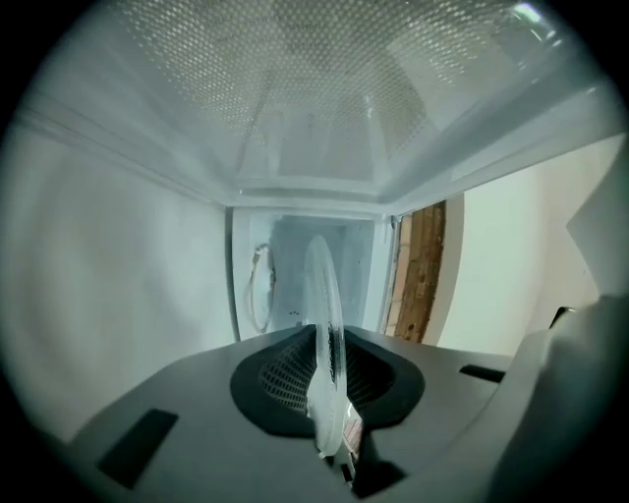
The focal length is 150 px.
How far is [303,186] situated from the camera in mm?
144

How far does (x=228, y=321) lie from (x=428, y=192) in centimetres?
35.4

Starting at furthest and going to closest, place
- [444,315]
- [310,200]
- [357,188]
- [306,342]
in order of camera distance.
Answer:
[444,315] → [310,200] → [357,188] → [306,342]

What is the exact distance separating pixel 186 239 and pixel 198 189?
6.4cm

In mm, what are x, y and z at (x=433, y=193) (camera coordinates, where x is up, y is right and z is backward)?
(49, 99, -104)

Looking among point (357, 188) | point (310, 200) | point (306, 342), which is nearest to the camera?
point (306, 342)

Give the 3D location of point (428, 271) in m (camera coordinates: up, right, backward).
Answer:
(-0.097, 0.497, -0.585)

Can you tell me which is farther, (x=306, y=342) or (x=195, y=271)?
(x=195, y=271)

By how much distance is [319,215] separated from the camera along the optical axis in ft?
0.66

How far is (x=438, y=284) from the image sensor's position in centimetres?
50.6

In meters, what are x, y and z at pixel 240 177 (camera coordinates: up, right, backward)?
(0.073, -0.078, -0.130)

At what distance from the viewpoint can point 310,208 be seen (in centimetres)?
19.7

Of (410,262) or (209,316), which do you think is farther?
(410,262)

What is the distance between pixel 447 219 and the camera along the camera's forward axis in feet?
1.60

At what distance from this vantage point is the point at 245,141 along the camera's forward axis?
78mm

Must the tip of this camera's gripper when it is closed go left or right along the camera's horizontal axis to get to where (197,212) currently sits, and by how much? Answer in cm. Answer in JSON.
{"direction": "left", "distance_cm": 16.8}

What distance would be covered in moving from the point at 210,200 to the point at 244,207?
5.0 centimetres

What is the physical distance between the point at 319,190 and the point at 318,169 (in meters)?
0.04

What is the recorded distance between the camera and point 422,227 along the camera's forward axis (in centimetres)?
56.9

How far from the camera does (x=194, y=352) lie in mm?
159

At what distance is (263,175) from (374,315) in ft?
0.83

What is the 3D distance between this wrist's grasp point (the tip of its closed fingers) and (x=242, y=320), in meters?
0.21

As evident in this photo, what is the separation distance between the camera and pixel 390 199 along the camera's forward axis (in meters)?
0.14

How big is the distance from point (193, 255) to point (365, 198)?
0.752 ft

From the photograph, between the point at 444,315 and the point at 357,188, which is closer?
the point at 357,188

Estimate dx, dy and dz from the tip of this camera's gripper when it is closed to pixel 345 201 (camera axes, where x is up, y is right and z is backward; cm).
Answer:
(11.0, 2.3, -5.7)

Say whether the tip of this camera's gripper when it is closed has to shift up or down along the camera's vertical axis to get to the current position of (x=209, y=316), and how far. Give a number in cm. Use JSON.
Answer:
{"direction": "down", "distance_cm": 5.9}
